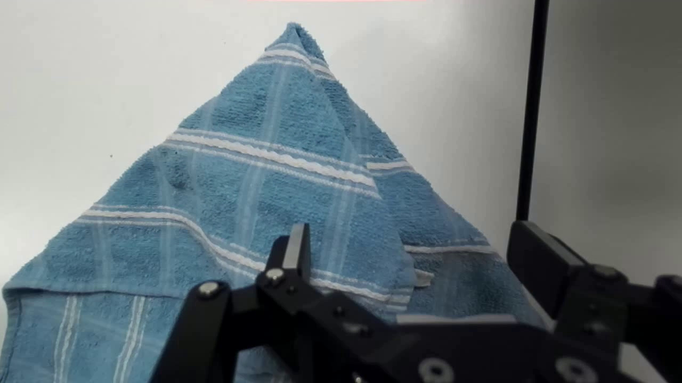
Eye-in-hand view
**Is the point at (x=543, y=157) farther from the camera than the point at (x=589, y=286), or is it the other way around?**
point at (x=543, y=157)

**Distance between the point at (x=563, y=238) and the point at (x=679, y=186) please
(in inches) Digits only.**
2.6

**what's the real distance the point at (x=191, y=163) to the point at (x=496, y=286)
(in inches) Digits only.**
7.6

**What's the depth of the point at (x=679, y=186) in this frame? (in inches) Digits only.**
8.1

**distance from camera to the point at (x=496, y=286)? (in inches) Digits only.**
8.2

